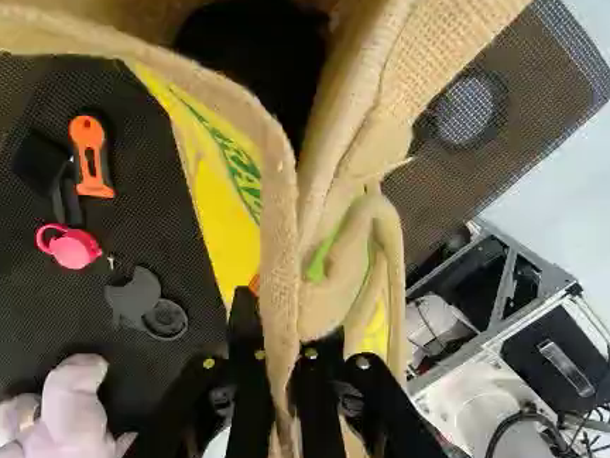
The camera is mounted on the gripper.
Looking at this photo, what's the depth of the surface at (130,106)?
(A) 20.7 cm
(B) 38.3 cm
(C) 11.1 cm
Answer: (B)
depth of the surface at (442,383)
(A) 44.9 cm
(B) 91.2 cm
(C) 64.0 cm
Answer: (C)
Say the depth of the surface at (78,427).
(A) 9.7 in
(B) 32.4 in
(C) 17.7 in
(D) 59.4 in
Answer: (C)
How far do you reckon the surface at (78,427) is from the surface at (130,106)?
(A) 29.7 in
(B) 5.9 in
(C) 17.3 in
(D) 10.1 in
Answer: (C)
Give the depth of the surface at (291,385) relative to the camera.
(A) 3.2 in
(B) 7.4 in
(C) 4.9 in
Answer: (C)
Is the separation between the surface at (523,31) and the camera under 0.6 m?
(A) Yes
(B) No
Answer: (A)
